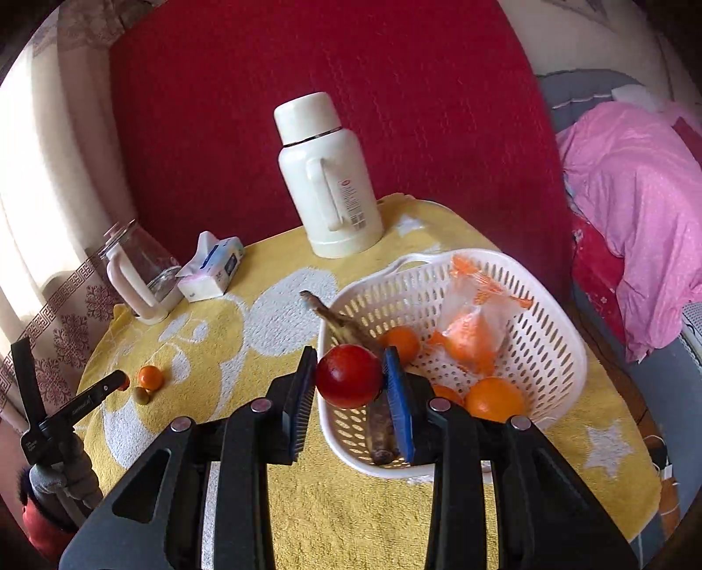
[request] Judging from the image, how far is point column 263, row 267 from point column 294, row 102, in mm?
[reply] 279 mm
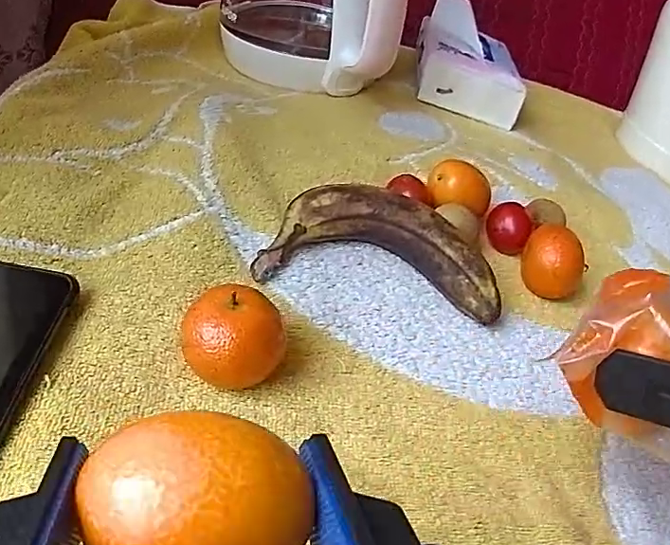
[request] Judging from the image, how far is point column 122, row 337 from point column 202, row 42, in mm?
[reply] 352 mm
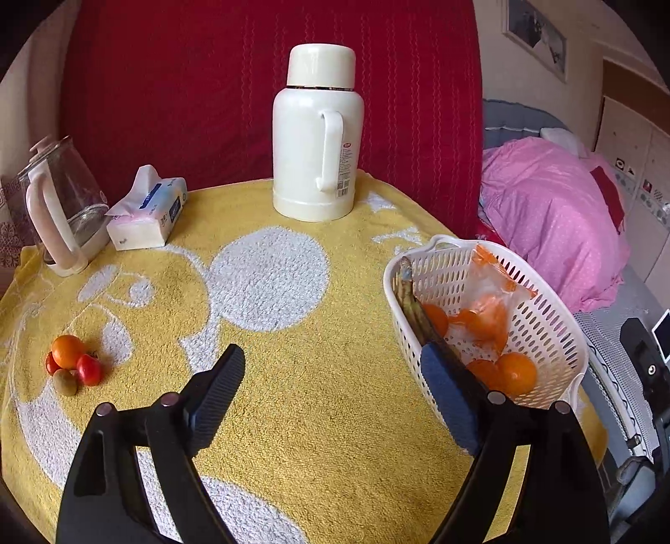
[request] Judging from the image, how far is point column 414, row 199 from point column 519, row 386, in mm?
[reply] 886 mm
